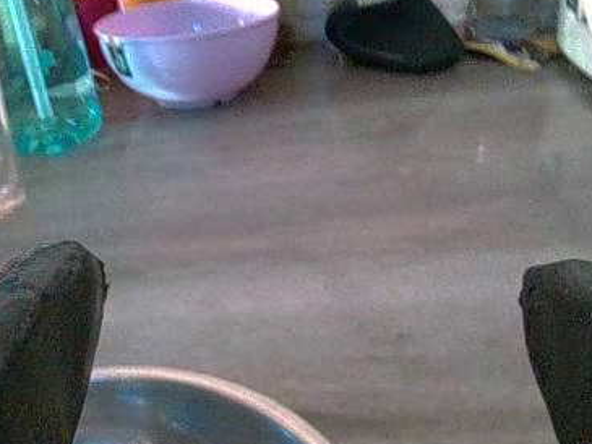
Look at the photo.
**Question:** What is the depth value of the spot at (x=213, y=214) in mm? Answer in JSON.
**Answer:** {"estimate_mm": 352}

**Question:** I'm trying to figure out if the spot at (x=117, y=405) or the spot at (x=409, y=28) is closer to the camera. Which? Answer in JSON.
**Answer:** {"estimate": "spot at (x=117, y=405)"}

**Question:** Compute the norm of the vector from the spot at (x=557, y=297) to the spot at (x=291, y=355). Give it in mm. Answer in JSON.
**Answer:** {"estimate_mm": 162}

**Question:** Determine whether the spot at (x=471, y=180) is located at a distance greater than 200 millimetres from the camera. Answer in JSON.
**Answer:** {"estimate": true}

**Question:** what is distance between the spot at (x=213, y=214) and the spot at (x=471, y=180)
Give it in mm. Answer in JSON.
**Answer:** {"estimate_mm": 142}

